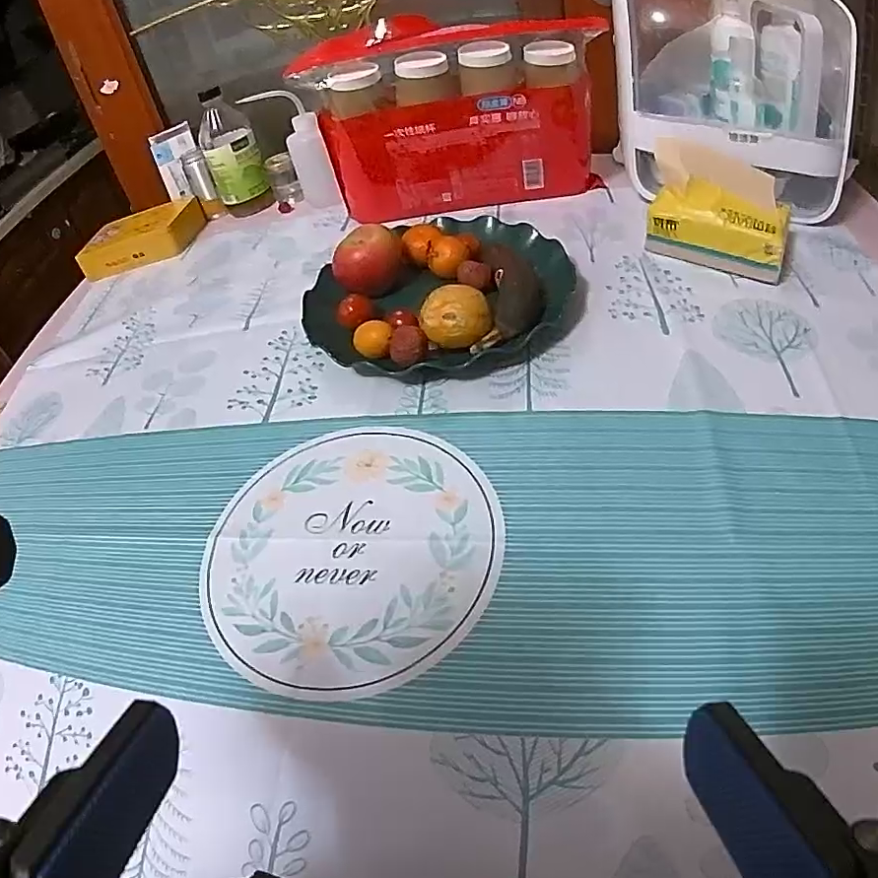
(1) Suppose a robot drags the yellow tissue box at (163, 231) a little to the left. Relative to the image, is that toward the centre or away from the centre?
Solution: away from the centre
(2) Which way should the yellow tissue box at (163, 231) slide to get closer to the centre of the photo, right or left?
Solution: right
